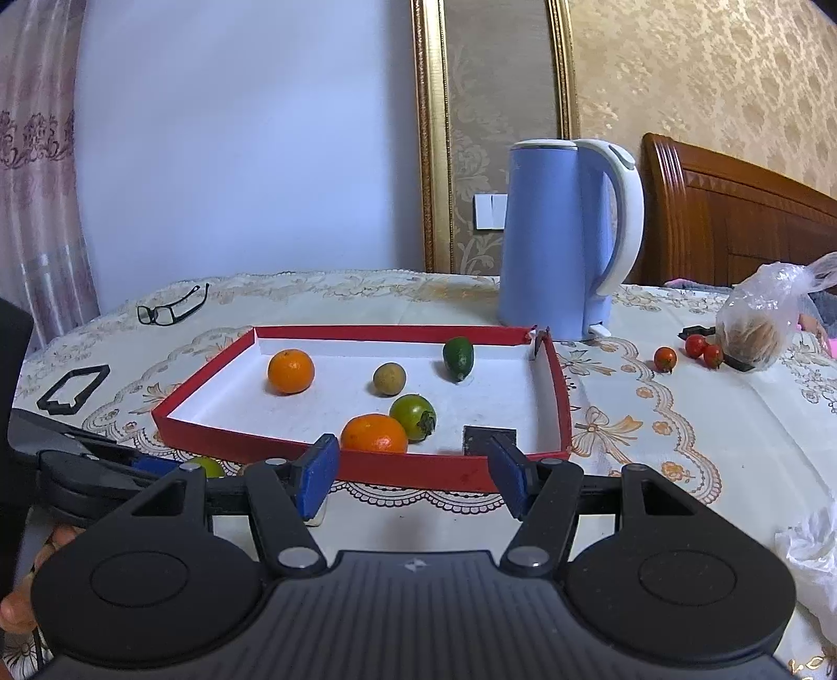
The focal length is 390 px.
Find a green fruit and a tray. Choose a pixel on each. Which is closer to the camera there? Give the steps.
Green fruit: at (414, 411), depth ~ 27.5 cm
Tray: at (225, 414), depth ~ 32.7 cm
Depths: 27.5 < 32.7
Answer: green fruit
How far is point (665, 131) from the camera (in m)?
0.854
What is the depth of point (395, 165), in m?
0.978
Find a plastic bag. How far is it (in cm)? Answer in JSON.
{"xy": [745, 327], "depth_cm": 31.5}
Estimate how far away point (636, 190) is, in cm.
32.2
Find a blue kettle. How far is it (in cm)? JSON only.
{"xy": [562, 268], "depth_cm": 41.1}
